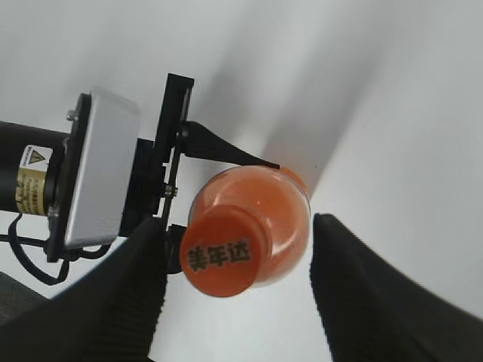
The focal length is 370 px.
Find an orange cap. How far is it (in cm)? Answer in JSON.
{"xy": [223, 249], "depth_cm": 12.3}
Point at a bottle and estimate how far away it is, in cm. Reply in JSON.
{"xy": [245, 237], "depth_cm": 12.3}
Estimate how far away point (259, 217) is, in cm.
13.6
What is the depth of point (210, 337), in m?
0.378
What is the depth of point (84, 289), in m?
0.078
